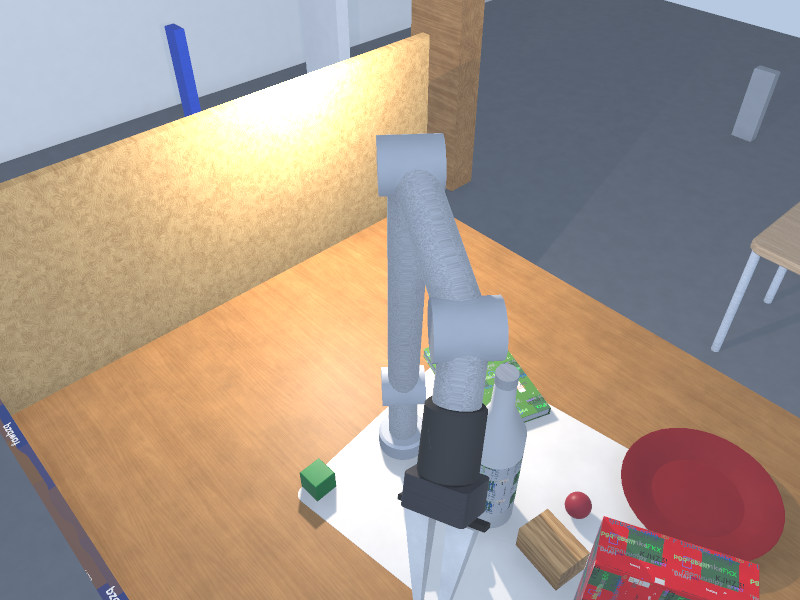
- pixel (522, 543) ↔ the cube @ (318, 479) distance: 31.5 centimeters
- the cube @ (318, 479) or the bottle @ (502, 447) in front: the bottle
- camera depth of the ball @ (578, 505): 101.5 centimeters
